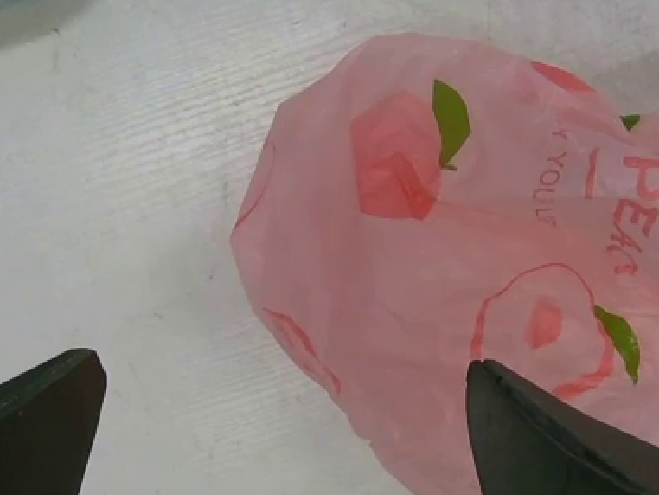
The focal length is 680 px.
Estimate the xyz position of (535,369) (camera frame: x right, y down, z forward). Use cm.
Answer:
(9.0, 5.4, 29.8)

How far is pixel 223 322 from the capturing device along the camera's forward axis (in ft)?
1.278

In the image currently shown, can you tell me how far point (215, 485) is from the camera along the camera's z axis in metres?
0.403

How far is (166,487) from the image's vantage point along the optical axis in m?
0.401

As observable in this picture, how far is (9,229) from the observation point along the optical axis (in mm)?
377

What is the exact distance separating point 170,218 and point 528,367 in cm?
20.6

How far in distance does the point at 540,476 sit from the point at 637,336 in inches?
8.84

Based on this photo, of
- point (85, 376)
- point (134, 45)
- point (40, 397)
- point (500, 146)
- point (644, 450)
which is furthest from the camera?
point (134, 45)

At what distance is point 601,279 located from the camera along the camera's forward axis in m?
0.298

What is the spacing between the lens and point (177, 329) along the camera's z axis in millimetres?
389

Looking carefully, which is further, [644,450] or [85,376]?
[85,376]

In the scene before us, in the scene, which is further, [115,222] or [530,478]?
[115,222]

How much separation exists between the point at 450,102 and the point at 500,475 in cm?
20.5

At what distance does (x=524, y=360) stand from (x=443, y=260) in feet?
0.185

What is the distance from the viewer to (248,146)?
0.377m

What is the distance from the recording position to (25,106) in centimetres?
36.8

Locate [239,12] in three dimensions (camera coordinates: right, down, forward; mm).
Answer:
(-48, -124, 367)

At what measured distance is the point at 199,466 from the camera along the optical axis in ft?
1.314

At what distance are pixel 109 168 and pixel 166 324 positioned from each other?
0.093 m

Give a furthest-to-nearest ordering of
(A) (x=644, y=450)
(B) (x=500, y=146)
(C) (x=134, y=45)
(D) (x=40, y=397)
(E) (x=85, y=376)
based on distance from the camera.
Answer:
(C) (x=134, y=45)
(B) (x=500, y=146)
(E) (x=85, y=376)
(D) (x=40, y=397)
(A) (x=644, y=450)

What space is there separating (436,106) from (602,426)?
21.6cm

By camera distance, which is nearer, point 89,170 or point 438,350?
point 438,350

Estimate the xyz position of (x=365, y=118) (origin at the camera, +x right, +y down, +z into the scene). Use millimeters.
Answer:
(16, -56, 305)
